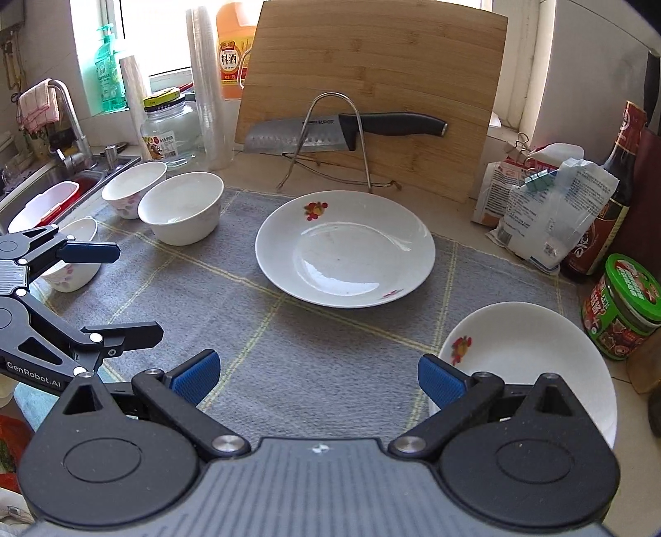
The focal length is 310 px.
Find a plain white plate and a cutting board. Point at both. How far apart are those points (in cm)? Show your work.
Plain white plate: pixel (336, 248), depth: about 33.4 cm
Cutting board: pixel (425, 56), depth: about 27.1 cm
Offset across the image: about 25.0 cm
Depth offset = 33.4 - 27.1 = 6.3 cm
Distance = sqrt(offset across the image^2 + depth offset^2) = sqrt(25.0^2 + 6.3^2) = 25.8 cm
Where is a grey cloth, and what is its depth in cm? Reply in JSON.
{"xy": [306, 370], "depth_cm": 24.2}
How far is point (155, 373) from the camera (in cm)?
9.5
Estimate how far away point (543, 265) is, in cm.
29.9
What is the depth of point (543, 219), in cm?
28.3
